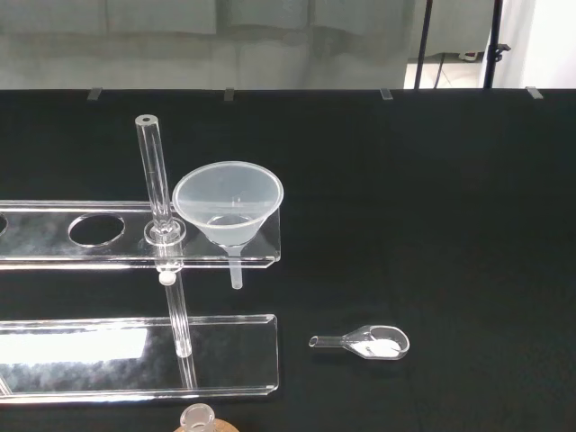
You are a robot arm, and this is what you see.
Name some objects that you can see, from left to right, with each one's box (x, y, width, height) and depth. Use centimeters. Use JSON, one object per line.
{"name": "clear acrylic rack", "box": [0, 115, 280, 288], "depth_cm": 57.2}
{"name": "clear glass tube", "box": [135, 114, 57, 243], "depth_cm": 46.3}
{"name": "white plastic funnel", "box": [173, 161, 111, 128], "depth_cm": 48.1}
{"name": "clear glass scoop", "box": [309, 325, 101, 35], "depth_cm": 59.2}

